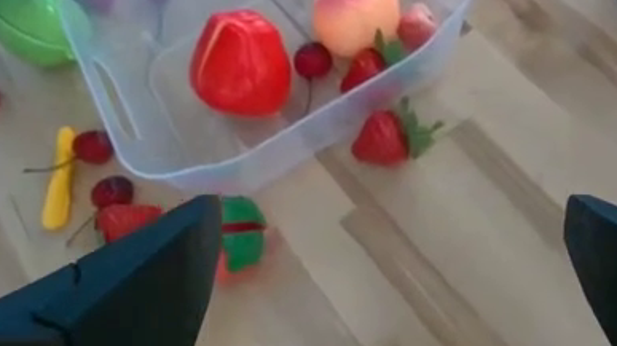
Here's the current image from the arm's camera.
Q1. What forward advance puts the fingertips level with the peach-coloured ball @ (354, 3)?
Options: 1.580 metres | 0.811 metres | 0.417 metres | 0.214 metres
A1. 0.214 metres

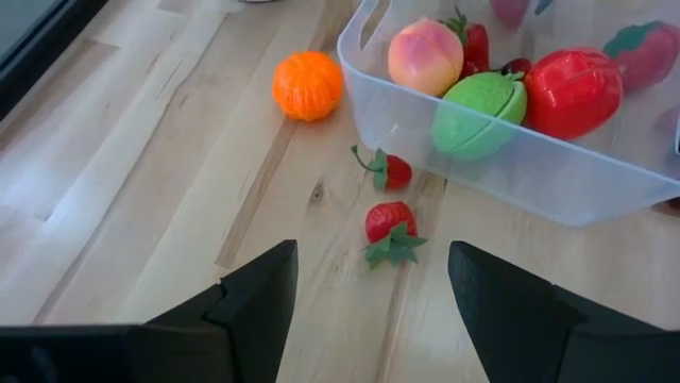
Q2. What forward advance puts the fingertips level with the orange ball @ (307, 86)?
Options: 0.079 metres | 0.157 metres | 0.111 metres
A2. 0.157 metres

